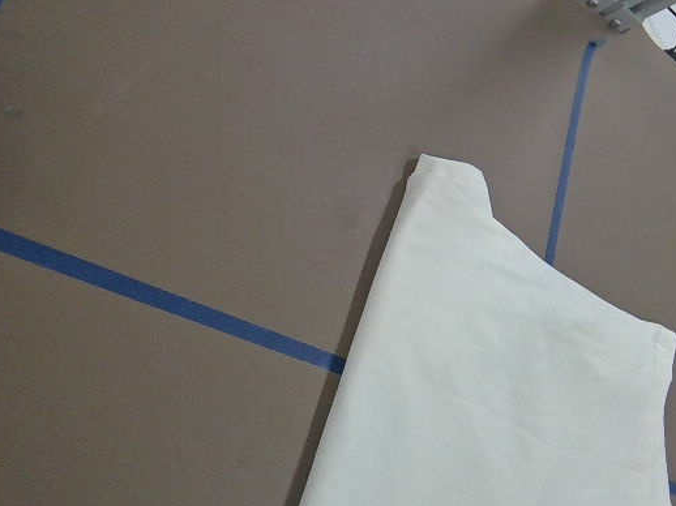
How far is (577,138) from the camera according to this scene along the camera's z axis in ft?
1.68

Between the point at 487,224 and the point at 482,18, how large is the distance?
16.5 centimetres

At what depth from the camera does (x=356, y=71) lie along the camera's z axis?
406 mm

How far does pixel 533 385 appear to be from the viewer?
0.44 m

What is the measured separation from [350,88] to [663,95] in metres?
0.36

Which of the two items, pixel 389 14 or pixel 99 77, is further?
pixel 389 14

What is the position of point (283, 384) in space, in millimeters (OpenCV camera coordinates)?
(-31, 75, 349)

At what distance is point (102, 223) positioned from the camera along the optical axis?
31.2cm

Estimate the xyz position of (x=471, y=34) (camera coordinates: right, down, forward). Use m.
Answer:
(0.103, -0.168, 0.465)

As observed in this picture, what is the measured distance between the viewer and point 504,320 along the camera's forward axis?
43.9 centimetres

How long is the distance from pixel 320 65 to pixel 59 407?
250 mm

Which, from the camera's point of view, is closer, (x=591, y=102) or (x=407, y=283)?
(x=407, y=283)

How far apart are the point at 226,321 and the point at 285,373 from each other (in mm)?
46

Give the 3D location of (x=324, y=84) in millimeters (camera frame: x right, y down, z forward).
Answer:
(-9, -109, 392)

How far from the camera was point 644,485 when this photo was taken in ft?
1.58

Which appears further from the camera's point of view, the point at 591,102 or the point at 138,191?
the point at 591,102

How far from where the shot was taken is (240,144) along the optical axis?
35.7 centimetres

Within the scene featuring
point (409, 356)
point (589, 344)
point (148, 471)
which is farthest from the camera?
point (589, 344)

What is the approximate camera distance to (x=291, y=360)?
35.3 centimetres

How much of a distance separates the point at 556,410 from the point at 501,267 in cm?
11.5

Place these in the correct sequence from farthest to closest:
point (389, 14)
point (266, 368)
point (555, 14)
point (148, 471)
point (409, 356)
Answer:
1. point (555, 14)
2. point (389, 14)
3. point (409, 356)
4. point (266, 368)
5. point (148, 471)

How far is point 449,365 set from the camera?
408 millimetres

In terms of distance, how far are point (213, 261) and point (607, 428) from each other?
1.117 feet
